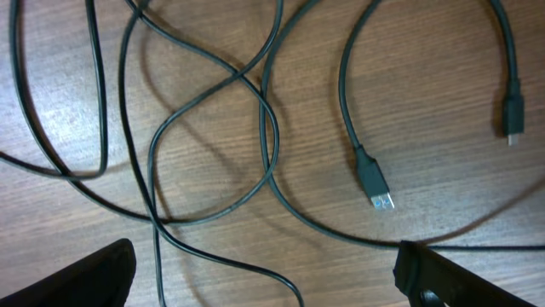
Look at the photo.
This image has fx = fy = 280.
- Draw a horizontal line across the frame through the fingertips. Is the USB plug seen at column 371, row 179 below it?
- No.
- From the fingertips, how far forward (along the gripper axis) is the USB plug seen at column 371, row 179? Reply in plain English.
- That'd be 0.085 meters.
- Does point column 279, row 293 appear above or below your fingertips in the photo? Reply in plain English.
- Point column 279, row 293 appears below the fingertips in the photo.
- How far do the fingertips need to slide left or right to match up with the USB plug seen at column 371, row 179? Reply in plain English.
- Should be 0.066 meters to the right.
